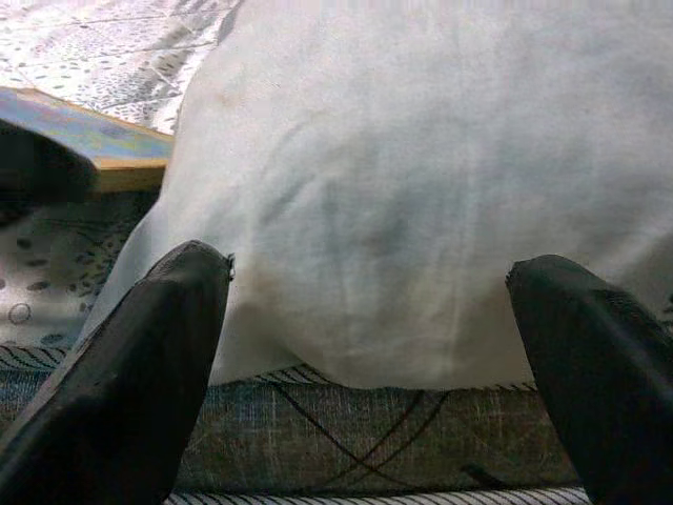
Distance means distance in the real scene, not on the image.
**Distance from the spot at pixel (469, 248) to the spot at pixel (158, 85)?**
13.8 in

**Which is farther out, the spot at pixel (120, 220) or the spot at pixel (584, 45)?**
The spot at pixel (120, 220)

**Along the viewing direction, how far away is the spot at pixel (638, 123)?**
4.0 in

**Given the spot at pixel (158, 85) and the spot at pixel (469, 248), return the one farther from the camera.**
The spot at pixel (158, 85)

**What is the distance between the camera and the spot at pixel (363, 250)?**
4.5 in

**please estimate depth for the spot at pixel (654, 77)**
4.0 in

**How far apart are the spot at pixel (120, 220) and the spot at pixel (584, 45) in real space, point to point?**
8.7 in

**What is the Euclidean distance between the spot at pixel (654, 77) and the spot at pixel (638, 123)?**
0.5 in

